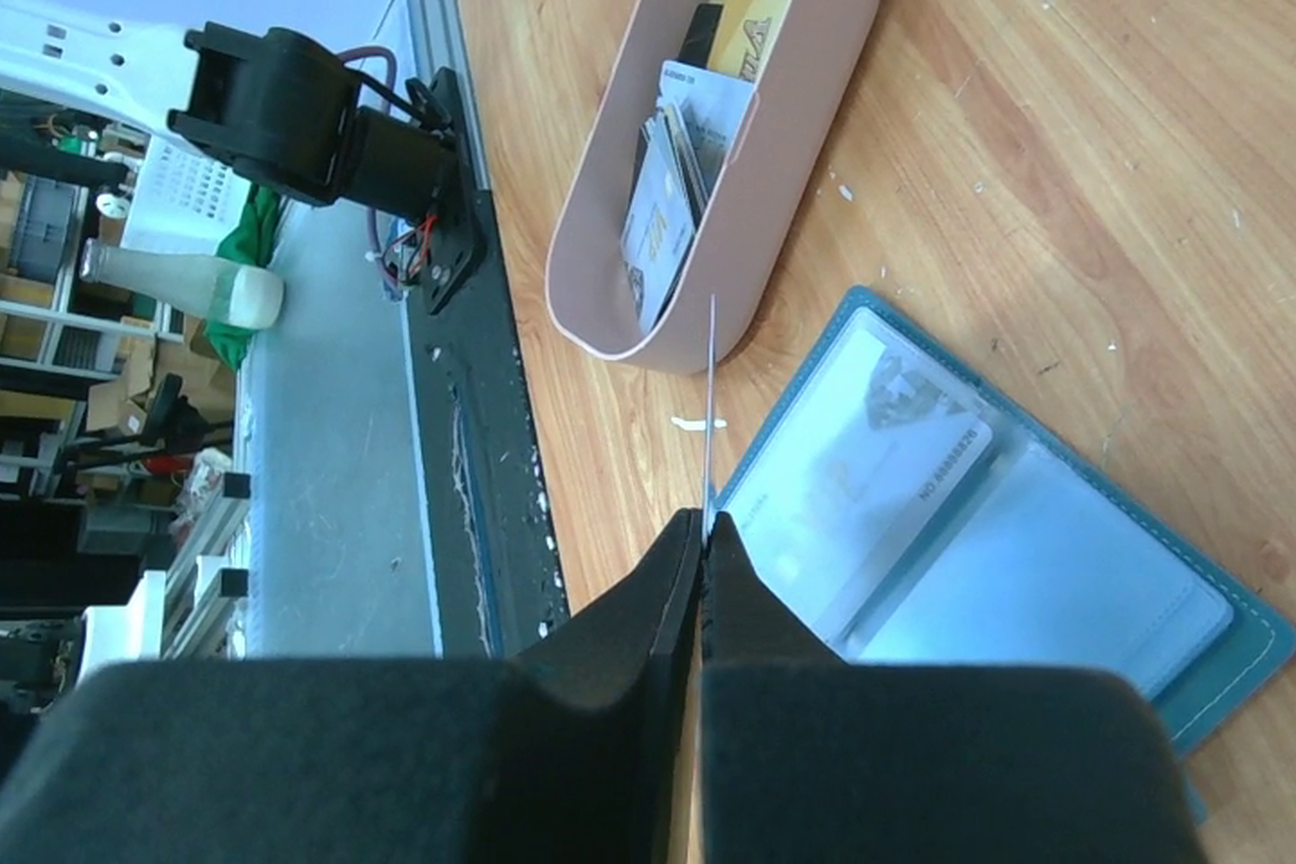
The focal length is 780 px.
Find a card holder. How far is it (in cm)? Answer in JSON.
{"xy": [951, 544], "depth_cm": 21.6}
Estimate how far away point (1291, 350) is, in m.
0.175
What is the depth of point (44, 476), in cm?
411.6
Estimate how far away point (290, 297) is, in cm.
82.6
